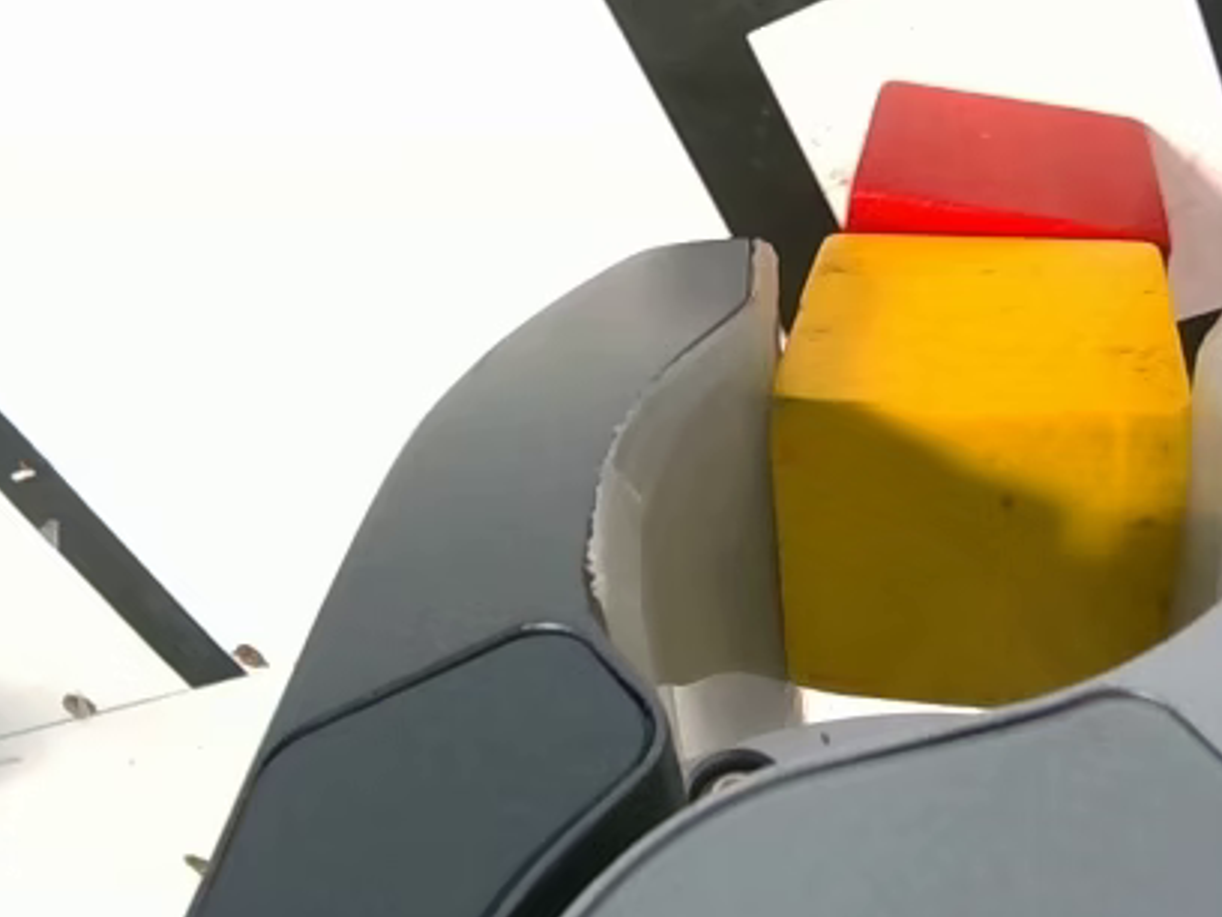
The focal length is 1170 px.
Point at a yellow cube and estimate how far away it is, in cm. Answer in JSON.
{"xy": [980, 409], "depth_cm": 11.0}
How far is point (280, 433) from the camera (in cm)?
23.8
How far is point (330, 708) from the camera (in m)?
0.07
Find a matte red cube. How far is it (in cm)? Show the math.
Location: (980, 166)
Edge pixels: (863, 156), (1155, 178)
Apparent span = sqrt((1155 - 863)^2 + (178 - 156)^2) = 293 px
Actual span: about 3.9 cm
Distance = focal length * actual span / apparent span = 1170 * 3.9 / 293 = 15.6 cm
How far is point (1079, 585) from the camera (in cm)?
11.4
